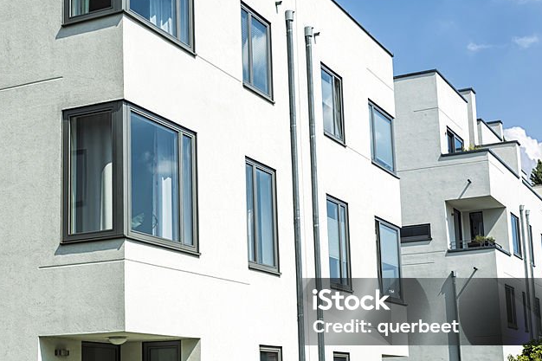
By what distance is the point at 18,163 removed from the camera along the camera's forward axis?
40.7 feet

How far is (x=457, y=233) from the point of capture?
33.8 meters

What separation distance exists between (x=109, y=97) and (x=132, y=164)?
36.8 inches

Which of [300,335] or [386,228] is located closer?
[300,335]

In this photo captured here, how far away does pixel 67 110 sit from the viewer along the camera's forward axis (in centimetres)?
1228

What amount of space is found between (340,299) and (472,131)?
20.1 metres

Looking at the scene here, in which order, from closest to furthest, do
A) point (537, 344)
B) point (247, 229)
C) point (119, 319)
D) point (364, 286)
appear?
point (119, 319) → point (247, 229) → point (364, 286) → point (537, 344)

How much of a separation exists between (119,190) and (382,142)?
11.9 meters

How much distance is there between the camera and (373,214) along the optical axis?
833 inches

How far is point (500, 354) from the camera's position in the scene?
105 feet

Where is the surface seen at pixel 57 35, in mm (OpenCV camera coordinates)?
(-2976, -2019, 12628)

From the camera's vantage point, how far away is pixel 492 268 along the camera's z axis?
3161cm

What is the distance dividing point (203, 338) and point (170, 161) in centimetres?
262

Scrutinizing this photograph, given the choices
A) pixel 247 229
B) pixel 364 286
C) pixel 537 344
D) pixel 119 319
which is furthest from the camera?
pixel 537 344

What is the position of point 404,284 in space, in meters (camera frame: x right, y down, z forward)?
(4.07, 3.17, 27.99)

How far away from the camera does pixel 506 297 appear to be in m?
33.4

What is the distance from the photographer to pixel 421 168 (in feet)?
107

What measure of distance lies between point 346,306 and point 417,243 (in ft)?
45.1

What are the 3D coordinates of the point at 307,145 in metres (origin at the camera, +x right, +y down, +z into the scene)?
(0.72, -0.68, 18.04)

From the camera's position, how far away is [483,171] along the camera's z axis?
104 ft

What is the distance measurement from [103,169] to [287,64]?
265 inches

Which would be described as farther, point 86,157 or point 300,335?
point 300,335

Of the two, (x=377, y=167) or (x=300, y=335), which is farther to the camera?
(x=377, y=167)
